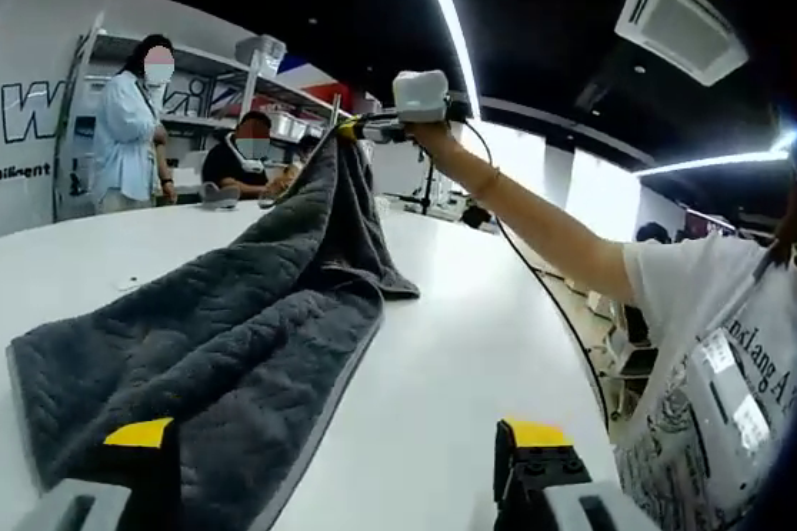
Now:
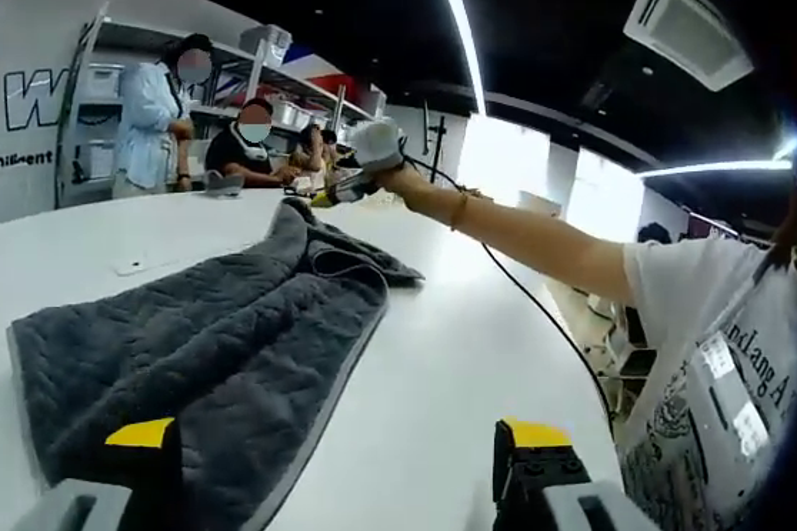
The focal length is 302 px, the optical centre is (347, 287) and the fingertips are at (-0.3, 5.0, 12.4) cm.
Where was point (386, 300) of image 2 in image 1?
[381, 313]
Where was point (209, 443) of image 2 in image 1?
[204, 461]
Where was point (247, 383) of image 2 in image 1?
[241, 401]
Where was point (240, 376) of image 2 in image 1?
[234, 394]
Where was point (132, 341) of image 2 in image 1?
[128, 357]
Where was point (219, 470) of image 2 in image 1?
[214, 488]
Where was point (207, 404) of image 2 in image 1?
[202, 423]
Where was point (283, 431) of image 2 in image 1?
[276, 449]
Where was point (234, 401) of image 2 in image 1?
[228, 420]
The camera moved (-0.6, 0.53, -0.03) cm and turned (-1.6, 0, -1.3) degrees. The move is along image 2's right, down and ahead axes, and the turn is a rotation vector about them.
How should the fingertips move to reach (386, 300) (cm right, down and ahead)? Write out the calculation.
In image 1: (381, 313)
Lens distortion: small
With the camera's turn undone = (381, 313) rotated by (1.6, 0, 1.3) degrees = (380, 305)
Parallax in x = 380 - 386 = -6 px, too small to triangulate
Estimated depth ≈ 35.7 cm
Right of the camera = (x - centre x) × depth / focal length = (386 - 347) × 35.7 / 302 = 4.6 cm
Down from the camera = (y - centre y) × depth / focal length = (300 - 287) × 35.7 / 302 = 1.5 cm
Offset = (right, down, depth) - fingertips = (4.6, 1.5, 35.7) - (-0.3, 5.0, 12.4) = (4.9, -3.5, 23.3) cm
Between the fingers? no
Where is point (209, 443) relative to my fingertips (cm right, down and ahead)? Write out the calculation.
In image 1: (204, 461)
Lens distortion: too large to triangulate
Estimated depth ≈ 13.7 cm
Right of the camera ≈ -7.6 cm
Down from the camera ≈ 8.5 cm
Offset = (right, down, depth) - fingertips = (-7.6, 8.5, 13.7) - (-0.3, 5.0, 12.4) = (-7.3, 3.5, 1.3) cm
Between the fingers? no
